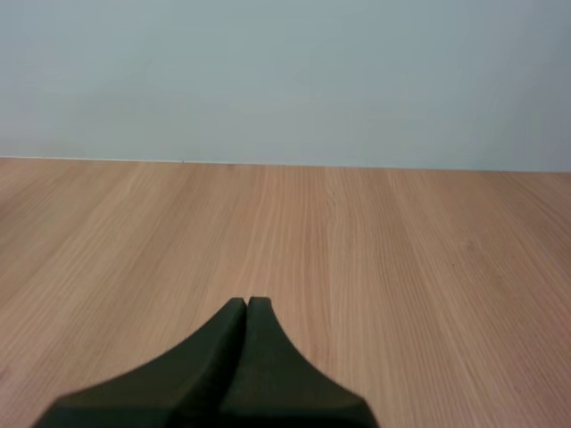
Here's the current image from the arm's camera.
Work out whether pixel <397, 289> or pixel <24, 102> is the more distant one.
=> pixel <24, 102>
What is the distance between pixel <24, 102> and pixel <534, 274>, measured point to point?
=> roughly 0.625 metres
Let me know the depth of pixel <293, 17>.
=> roughly 0.381 metres
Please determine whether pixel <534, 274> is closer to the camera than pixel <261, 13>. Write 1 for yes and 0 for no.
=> 1
